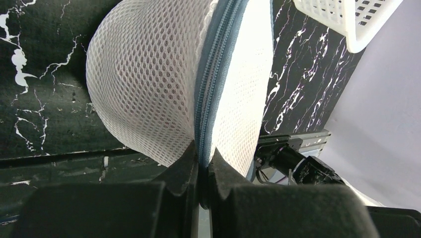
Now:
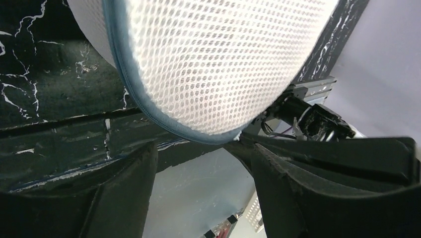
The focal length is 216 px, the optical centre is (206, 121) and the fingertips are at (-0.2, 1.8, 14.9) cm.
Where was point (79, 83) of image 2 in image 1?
[86, 121]
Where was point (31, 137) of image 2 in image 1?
[30, 169]
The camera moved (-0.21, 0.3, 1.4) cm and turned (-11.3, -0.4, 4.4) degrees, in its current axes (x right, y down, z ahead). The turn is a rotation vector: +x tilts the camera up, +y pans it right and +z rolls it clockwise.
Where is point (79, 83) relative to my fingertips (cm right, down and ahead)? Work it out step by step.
Match in image 1: (86, 121)
Lens distortion: small
Without the rotation = (86, 121) rotated by (11.3, 0.4, -4.4) degrees = (85, 87)
Disparity in x = 85 - 79 = 6 px, too small to triangulate
Estimated depth: about 19.7 cm
Right of the camera: about -11.8 cm
Down from the camera: about -3.5 cm
From the fingertips = (right, down, depth) - fingertips = (-11.8, -3.5, 19.7) - (-0.2, 1.8, 14.9) = (-11.6, -5.3, 4.8) cm
Between the fingers? no
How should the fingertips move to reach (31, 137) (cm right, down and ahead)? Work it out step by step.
Match in image 1: (30, 169)
Lens distortion: small
Without the rotation = (30, 169) rotated by (11.3, 0.4, -4.4) degrees = (40, 138)
Disparity in x = 40 - 31 = 9 px, too small to triangulate
Estimated depth: about 19.8 cm
Right of the camera: about -16.4 cm
Down from the camera: about 1.5 cm
From the fingertips = (right, down, depth) - fingertips = (-16.4, 1.5, 19.8) - (-0.2, 1.8, 14.9) = (-16.2, -0.3, 4.9) cm
Between the fingers? no
